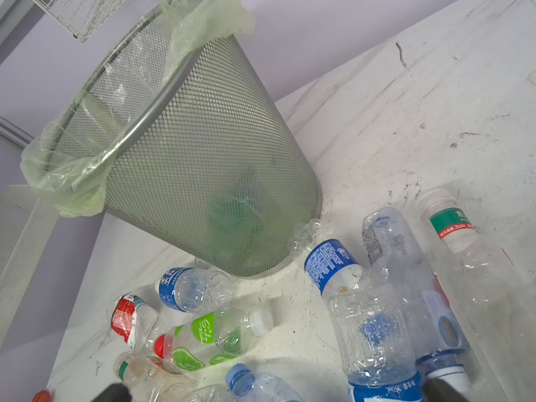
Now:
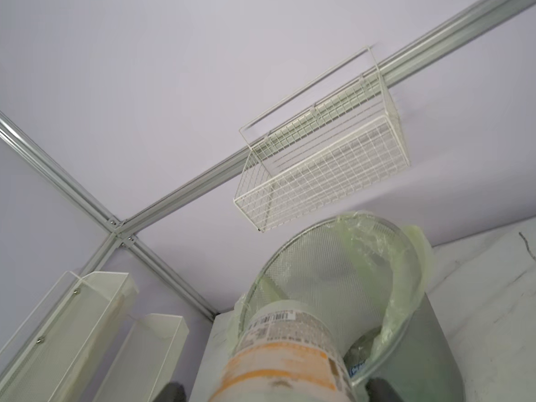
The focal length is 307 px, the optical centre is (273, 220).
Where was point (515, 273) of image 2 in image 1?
[385, 84]
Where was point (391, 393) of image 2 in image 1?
on the gripper
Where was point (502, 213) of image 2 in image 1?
[384, 25]
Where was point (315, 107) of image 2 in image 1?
out of view
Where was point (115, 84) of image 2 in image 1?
out of view
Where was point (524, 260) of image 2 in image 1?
[395, 69]
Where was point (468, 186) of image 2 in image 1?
out of view
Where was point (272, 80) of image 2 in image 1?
out of view
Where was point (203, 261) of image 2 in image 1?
hidden
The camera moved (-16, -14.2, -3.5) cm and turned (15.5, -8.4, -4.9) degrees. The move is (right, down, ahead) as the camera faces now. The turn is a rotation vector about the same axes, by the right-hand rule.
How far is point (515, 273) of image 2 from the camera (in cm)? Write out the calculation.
In image 1: (385, 84)
Lens distortion: small, but non-square pixels can throw off triangulation
Depth by eye ≈ 54.9 cm
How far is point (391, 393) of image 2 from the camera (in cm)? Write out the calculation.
In image 1: it moves with the camera, so can't triangulate
Depth by eye ≈ 8.3 cm
